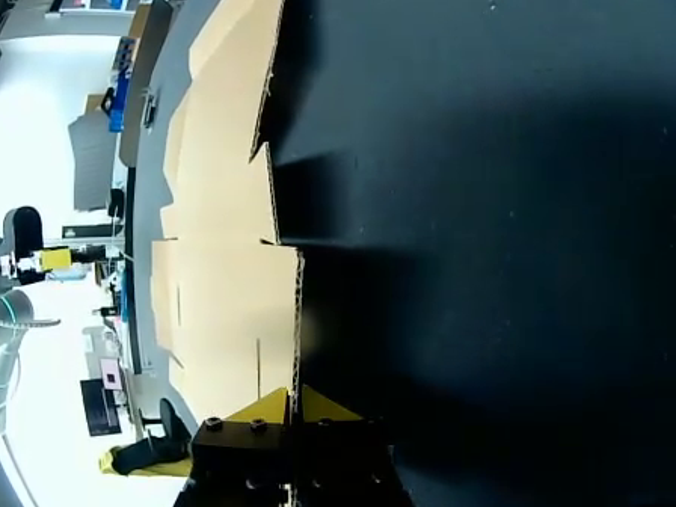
**For the spot at pixel 468,495 and the cardboard at 218,219, which is farther from the camera? Reply in plain English.**
Measured from the camera, the farther of the spot at pixel 468,495 and the cardboard at 218,219 is the cardboard at 218,219.

**Quick one: the spot at pixel 495,362 or the spot at pixel 233,332, which is farther out from the camera? Reply in plain English.**
Of the spot at pixel 233,332 and the spot at pixel 495,362, the more remote from the camera is the spot at pixel 233,332.

**distance camera the spot at pixel 175,278
Reply in plain English.**
The spot at pixel 175,278 sits 283 mm from the camera.

